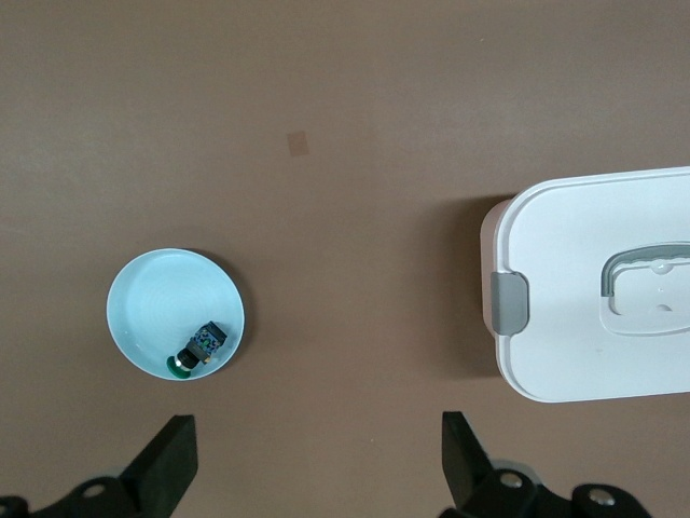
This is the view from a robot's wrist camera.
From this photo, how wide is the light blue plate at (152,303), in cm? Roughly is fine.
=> Somewhere near 19cm.
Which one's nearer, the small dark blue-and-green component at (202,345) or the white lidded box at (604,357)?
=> Going with the white lidded box.
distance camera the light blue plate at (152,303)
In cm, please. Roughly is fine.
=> 58cm from the camera.
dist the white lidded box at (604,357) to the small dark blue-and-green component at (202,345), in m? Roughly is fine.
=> About 0.48m apart.
